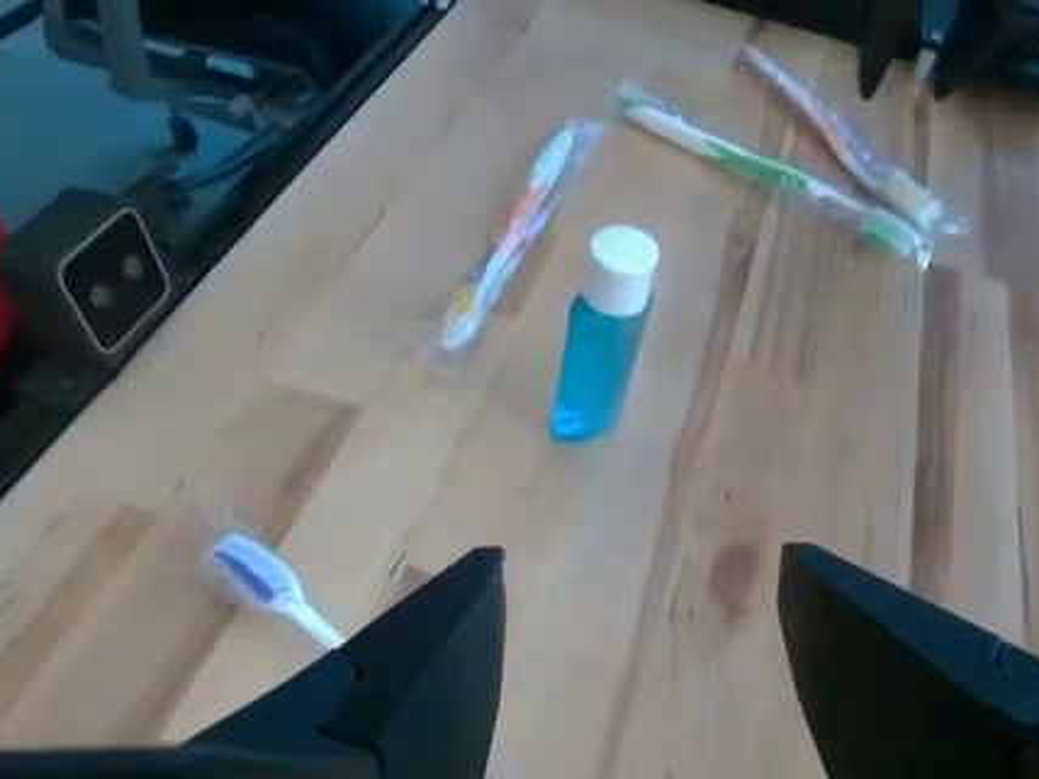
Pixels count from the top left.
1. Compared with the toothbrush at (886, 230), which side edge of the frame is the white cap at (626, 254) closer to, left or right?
left
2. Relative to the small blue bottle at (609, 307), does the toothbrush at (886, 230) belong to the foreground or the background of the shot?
the background
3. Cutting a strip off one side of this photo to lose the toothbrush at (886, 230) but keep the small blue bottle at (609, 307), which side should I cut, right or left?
right
